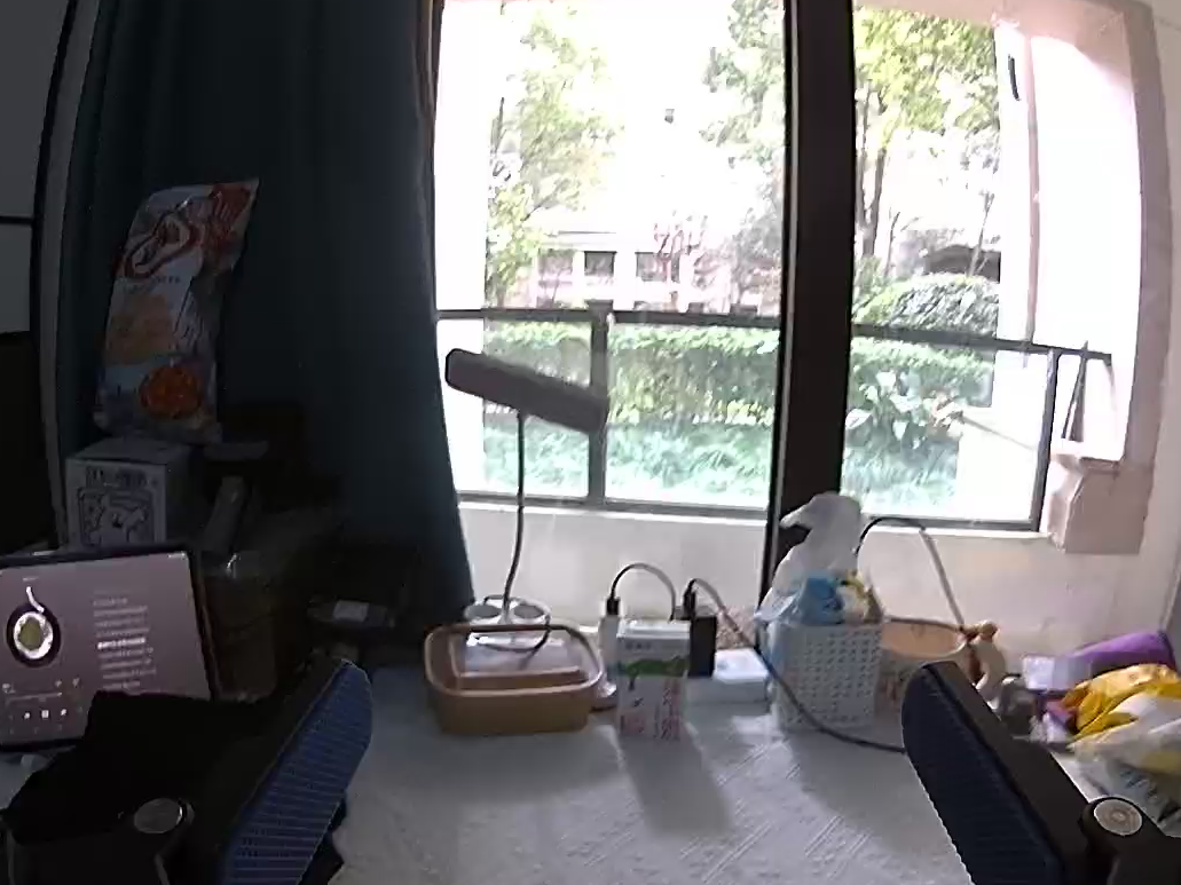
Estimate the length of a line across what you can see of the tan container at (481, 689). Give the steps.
Physical span: about 16.4 cm
Edges: (427, 679), (601, 679)
Span in the image = 601 - 427 = 174 px
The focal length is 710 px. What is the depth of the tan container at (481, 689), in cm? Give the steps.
Depth = focal length * physical span / span in the image = 710 * 16.4 / 174 = 66.9 cm
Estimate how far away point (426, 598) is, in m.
0.72
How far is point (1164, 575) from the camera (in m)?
2.02
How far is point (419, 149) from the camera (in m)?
0.56
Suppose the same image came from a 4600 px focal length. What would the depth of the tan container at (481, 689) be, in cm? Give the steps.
Depth = focal length * physical span / span in the image = 4600 * 16.4 / 174 = 433.6 cm
